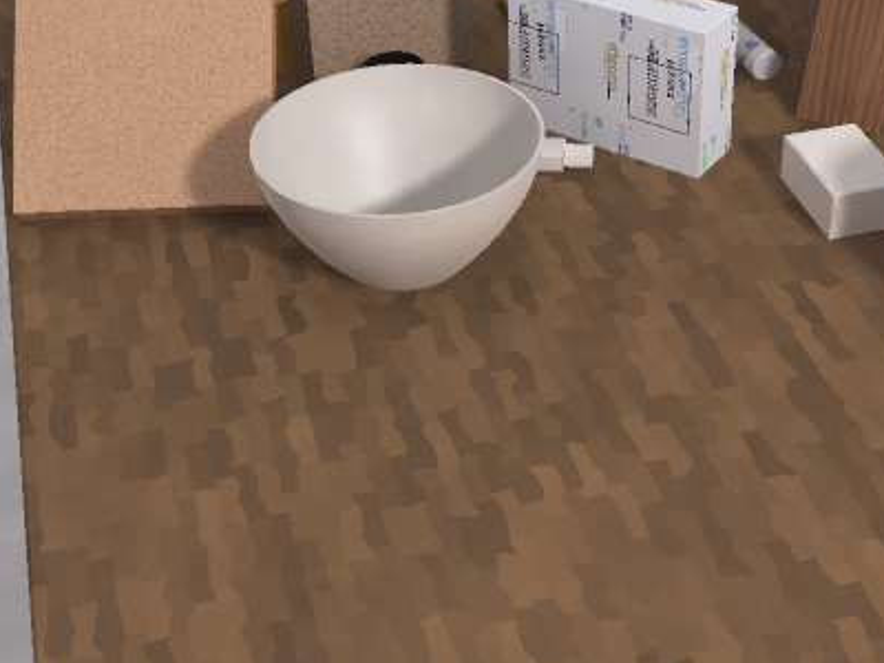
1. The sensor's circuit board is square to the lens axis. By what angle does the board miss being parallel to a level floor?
53°
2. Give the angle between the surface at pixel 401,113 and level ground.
65°
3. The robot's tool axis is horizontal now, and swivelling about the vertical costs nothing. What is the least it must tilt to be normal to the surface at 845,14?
26°
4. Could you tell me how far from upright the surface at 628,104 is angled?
0°
